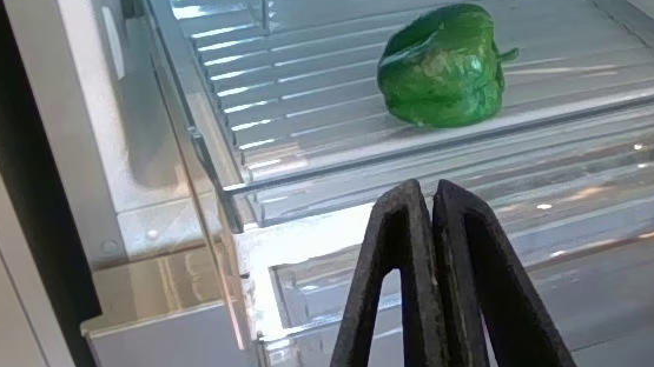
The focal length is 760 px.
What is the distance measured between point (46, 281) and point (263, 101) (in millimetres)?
209

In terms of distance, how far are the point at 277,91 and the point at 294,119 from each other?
3.5cm

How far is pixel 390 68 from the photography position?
0.52 m

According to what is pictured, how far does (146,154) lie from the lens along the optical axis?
0.52 m

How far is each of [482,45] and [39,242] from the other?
1.115 feet

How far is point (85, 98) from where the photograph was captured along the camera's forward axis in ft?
1.56

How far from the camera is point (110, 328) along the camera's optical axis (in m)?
0.50

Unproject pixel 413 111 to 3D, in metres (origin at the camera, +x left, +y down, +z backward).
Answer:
(-0.058, -0.049, -0.529)

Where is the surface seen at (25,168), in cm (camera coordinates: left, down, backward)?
(20.2, -0.9, -52.3)

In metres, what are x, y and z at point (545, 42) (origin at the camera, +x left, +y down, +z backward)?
(-0.188, -0.122, -0.668)

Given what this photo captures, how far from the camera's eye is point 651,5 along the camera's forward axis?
2.165ft

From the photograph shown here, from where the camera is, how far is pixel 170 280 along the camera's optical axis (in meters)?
0.53

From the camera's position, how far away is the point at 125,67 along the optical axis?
481 mm

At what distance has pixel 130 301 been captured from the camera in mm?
516

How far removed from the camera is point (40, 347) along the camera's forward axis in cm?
60.6
